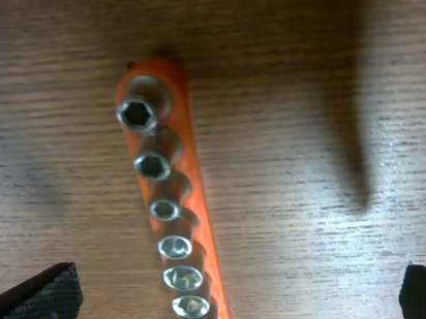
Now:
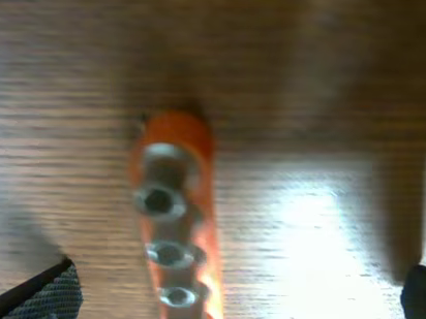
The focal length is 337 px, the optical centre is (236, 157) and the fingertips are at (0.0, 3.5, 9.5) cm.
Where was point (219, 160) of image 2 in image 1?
[194, 99]
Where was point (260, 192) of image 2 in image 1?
[233, 127]
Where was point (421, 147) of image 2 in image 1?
[349, 76]
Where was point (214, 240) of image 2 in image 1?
[197, 170]
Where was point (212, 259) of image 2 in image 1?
[196, 189]
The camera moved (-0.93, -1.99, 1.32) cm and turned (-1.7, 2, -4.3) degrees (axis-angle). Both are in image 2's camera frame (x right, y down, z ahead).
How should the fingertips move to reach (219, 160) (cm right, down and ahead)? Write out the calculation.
In image 1: (194, 99)
Lens distortion: small
With the camera's turn undone = (194, 99) rotated by (1.7, -2, 4.3) degrees = (187, 85)
Parallax in y = 85 - 160 = -75 px
Pixels from centre = 85 - 157 = -72 px
Depth = (focal length · move down - pixels from centre · move ahead) / parallax = (337 · (-1.99) - (-72) · 1.32) / (-75) = (-670.63 - (-95.04)) / (-75) = -575.59 / (-75) = 7.7 cm
Right of the camera = (x - centre x) · depth / focal length = (219 - 236) · 7.7 / 337 = -0.4 cm
Down from the camera = (y - centre y) · depth / focal length = (160 - 157) · 7.7 / 337 = 0.1 cm
From the fingertips = (right, down, depth) - fingertips = (-0.4, 0.1, 7.7) - (0.0, 3.5, 9.5) = (-0.4, -3.4, -1.8) cm
Would closing now pinch that exact spot? no
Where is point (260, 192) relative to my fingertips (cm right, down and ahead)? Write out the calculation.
In image 1: (233, 127)
Lens distortion: small
With the camera's turn undone = (233, 127) rotated by (1.7, -2, 4.3) degrees = (224, 116)
Parallax in y = 116 - 192 = -76 px
Pixels from centre = 116 - 157 = -41 px
Depth = (focal length · move down - pixels from centre · move ahead) / parallax = (337 · (-1.99) - (-41) · 1.32) / (-76) = (-670.63 - (-54.12)) / (-76) = -616.51 / (-76) = 8.1 cm
Right of the camera = (x - centre x) · depth / focal length = (260 - 236) · 8.1 / 337 = 0.6 cm
Down from the camera = (y - centre y) · depth / focal length = (192 - 157) · 8.1 / 337 = 0.8 cm
From the fingertips = (right, down, depth) - fingertips = (0.6, 0.8, 8.1) - (0.0, 3.5, 9.5) = (0.6, -2.7, -1.4) cm
Would closing now pinch that exact spot? no
